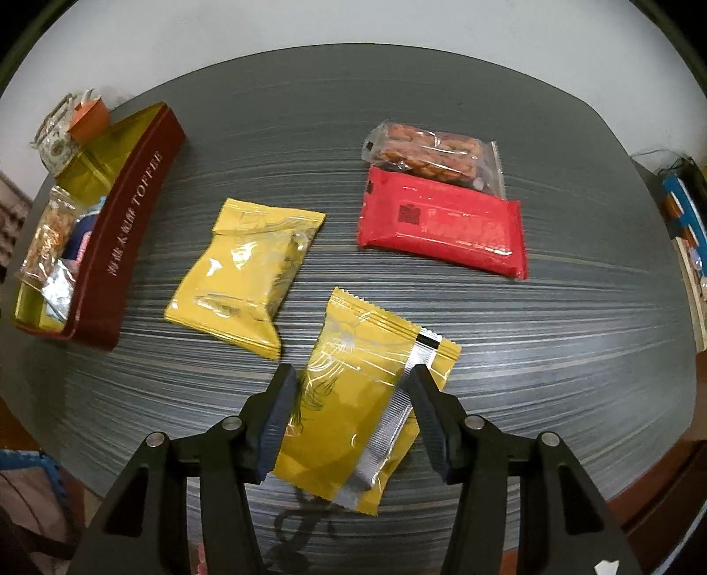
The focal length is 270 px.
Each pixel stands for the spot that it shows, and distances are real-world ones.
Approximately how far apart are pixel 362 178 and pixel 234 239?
0.11 meters

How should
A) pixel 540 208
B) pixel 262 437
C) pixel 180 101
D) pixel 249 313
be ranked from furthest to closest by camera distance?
pixel 180 101 > pixel 540 208 > pixel 249 313 > pixel 262 437

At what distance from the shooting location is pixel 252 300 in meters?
0.15

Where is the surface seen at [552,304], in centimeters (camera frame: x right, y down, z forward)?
(16.4, 0.2, 18.4)

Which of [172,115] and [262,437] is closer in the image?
[262,437]

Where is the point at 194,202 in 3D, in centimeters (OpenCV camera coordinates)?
(-13.8, -8.6, 19.3)

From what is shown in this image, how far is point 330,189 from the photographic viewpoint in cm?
19.8

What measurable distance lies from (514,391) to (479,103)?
32.9 cm

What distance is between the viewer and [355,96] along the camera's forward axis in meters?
0.24

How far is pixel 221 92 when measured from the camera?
0.799 ft

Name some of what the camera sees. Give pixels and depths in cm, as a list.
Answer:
- yellow foil packet [245,274]: 14.9 cm
- flat red packet [444,224]: 17.2 cm

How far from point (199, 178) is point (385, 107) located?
0.653ft

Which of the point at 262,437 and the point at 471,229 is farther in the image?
the point at 471,229

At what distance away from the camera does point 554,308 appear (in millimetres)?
184

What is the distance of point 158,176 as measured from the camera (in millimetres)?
180

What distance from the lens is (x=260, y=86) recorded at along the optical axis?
0.24 m

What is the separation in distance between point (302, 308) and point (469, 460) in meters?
0.13

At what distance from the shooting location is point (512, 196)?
0.21 meters
